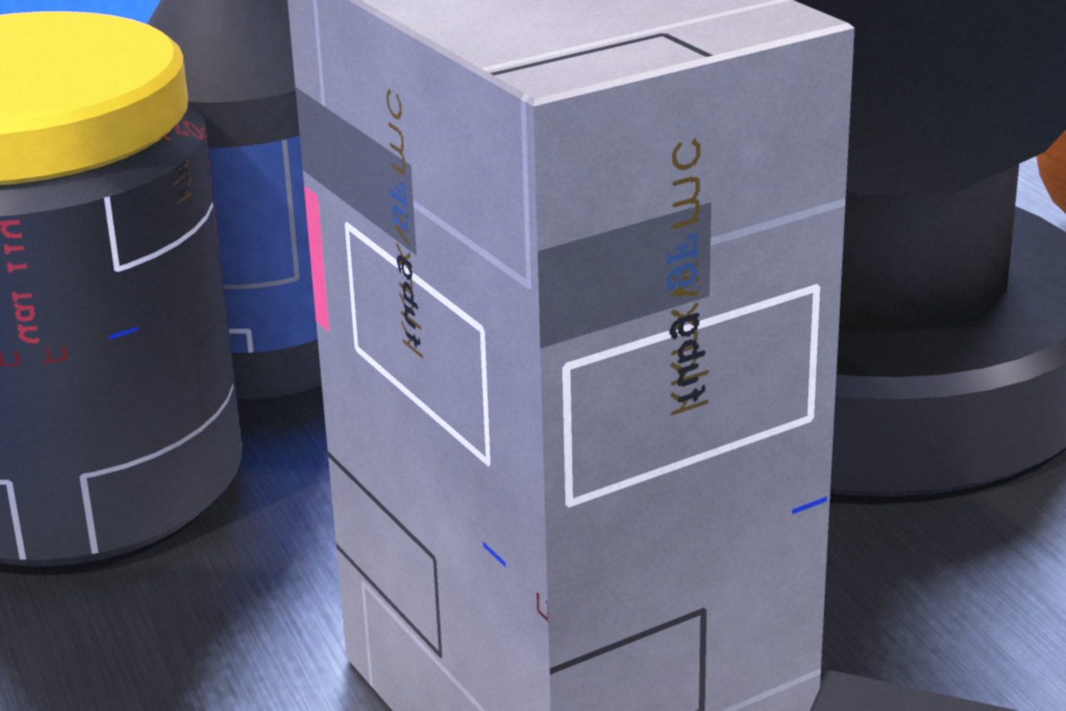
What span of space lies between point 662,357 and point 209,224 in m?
0.177

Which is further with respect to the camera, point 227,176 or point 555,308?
point 227,176

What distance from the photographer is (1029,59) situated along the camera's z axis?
1.499 feet

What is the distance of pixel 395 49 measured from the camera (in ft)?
1.118

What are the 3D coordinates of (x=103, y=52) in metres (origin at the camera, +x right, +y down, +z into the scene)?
(-0.103, -0.072, 0.470)

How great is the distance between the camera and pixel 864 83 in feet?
1.510

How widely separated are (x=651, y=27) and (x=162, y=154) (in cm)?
16.4

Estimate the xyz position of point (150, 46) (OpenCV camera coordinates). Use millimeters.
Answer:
(-92, -74, 473)

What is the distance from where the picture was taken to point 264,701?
1.436 feet

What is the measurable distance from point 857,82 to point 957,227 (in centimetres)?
6.0

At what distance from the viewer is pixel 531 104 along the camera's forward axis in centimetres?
30.4

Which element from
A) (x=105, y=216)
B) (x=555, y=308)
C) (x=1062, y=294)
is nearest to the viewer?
(x=555, y=308)

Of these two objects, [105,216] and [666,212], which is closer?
[666,212]

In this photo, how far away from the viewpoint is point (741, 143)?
1.078 feet

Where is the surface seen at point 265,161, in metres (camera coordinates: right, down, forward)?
(-0.072, -0.052, 0.526)

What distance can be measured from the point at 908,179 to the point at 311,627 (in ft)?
0.582

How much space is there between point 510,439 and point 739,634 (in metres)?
0.068

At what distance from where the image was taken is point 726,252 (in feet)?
1.104

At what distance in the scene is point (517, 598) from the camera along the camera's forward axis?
358mm

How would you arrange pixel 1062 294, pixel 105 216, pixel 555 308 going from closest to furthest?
pixel 555 308 → pixel 105 216 → pixel 1062 294

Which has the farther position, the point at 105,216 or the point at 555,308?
the point at 105,216

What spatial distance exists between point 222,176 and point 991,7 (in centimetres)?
20.5

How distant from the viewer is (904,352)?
1.639 ft
